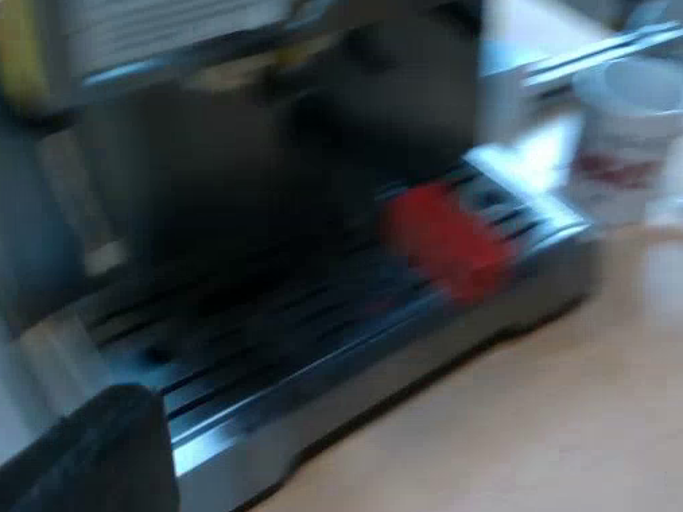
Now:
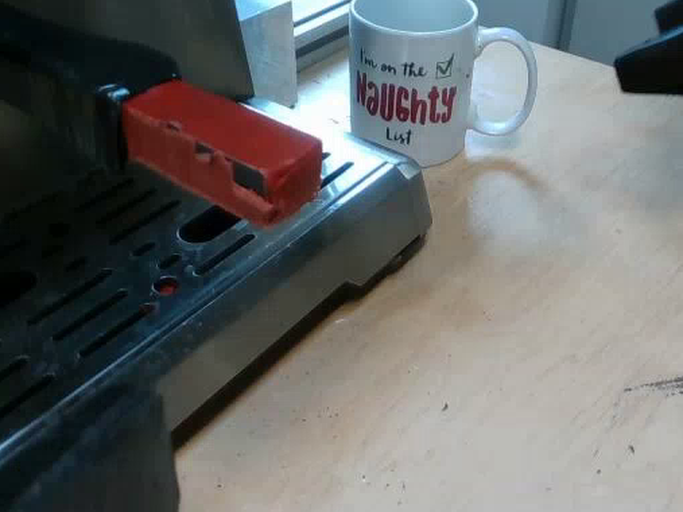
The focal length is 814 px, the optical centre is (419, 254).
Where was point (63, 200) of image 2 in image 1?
[318, 214]
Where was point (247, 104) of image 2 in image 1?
[469, 152]
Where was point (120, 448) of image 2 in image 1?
on the gripper
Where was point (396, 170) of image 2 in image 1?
[582, 233]
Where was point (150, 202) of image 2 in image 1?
[380, 228]
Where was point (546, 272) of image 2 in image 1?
out of view
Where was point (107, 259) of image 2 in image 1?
[342, 269]
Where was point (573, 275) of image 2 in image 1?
out of view
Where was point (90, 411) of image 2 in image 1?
on the gripper
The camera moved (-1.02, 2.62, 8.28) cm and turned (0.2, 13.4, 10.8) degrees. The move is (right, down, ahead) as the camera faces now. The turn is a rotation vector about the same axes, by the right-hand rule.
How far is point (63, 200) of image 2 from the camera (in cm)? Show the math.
In image 1: (318, 214)
Lens distortion: small
Corrected for the turn = (318, 214) rotated by (-0.2, -13.4, -10.8) degrees = (110, 254)
Disparity in y = 254 - 200 = 54 px
Pixels from centre = 254 - 254 = 0 px
Depth = (focal length · move down - pixels from centre · move ahead) / disparity = (814 · 2.62 - 0 · 8.28) / 54 = (2132.68 - 0) / 54 = 2132.68 / 54 = 39.5 cm
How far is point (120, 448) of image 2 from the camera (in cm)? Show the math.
In image 1: it moves with the camera, so can't triangulate
Depth by eye ≈ 10.4 cm
